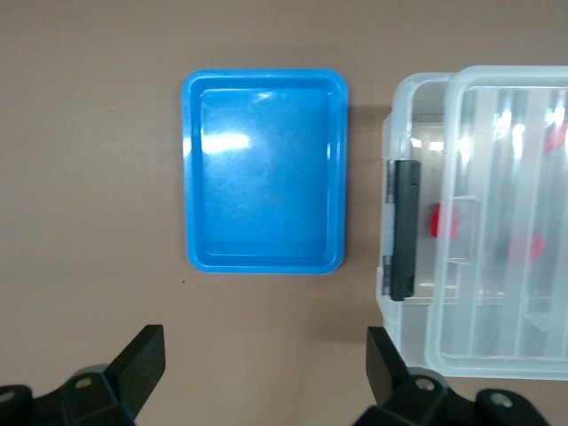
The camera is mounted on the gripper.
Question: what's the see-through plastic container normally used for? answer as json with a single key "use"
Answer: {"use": "storing things"}

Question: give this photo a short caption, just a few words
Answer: tray beside a clear plastic container

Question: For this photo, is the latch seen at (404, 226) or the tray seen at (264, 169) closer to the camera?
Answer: The latch.

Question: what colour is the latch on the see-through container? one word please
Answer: black

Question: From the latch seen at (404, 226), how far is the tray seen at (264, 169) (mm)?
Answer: 262mm.

